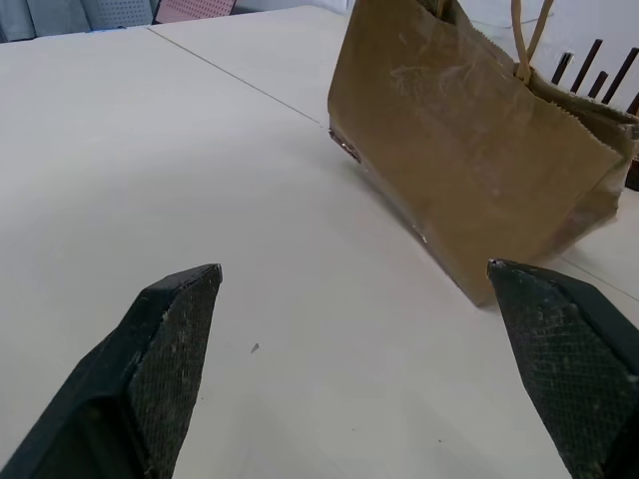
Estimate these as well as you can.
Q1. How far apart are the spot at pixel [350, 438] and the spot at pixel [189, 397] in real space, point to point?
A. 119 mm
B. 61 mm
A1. A. 119 mm

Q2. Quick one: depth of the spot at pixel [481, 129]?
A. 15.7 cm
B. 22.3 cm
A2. B. 22.3 cm

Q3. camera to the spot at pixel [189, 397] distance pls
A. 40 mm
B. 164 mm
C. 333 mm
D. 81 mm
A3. D. 81 mm

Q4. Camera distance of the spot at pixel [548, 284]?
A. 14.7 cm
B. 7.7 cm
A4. B. 7.7 cm

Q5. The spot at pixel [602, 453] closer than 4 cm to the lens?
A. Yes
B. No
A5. B. No

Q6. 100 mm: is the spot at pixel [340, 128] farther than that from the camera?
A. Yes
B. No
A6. A. Yes

